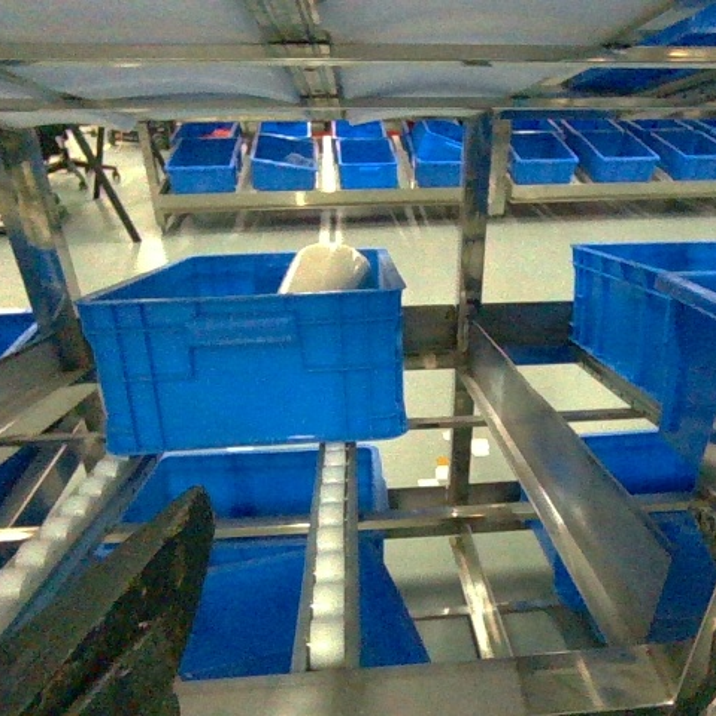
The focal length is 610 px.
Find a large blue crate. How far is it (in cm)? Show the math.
Location: (214, 361)
Opposite edges: (96, 359), (399, 340)
Apparent size = √((399 − 96)² + (359 − 340)²) = 304 px
Physical size ≈ 29.5 cm
Depth = focal length × physical size / apparent size = 610 × 29.5 / 304 = 59.2 cm
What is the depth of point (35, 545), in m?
0.473
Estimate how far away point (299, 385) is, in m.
0.610
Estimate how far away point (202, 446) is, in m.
0.631
